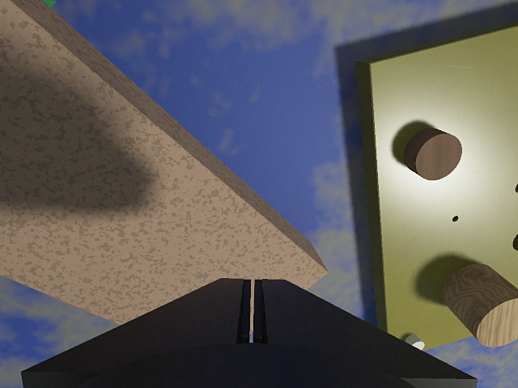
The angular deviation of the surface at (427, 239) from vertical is 90 degrees.
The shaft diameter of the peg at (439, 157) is 25 mm.
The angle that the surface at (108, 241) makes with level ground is 9 degrees.
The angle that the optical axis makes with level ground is 63 degrees.
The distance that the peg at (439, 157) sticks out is 11 mm.
